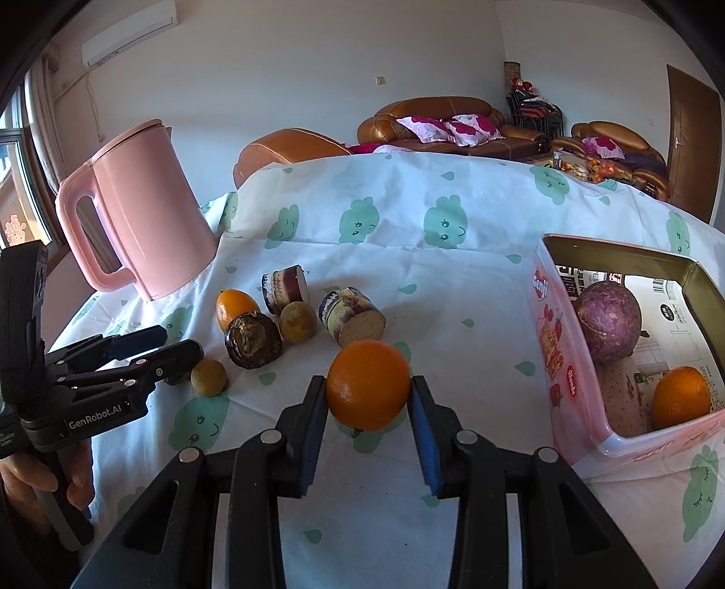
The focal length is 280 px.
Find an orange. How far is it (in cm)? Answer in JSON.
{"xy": [368, 377], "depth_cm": 10.2}
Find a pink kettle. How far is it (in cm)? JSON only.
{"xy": [159, 234], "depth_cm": 25.4}
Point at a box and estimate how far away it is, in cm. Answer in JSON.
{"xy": [585, 438], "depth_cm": 7.8}
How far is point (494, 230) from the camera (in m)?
0.24
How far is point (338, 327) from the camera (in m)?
0.16
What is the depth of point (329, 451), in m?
0.13
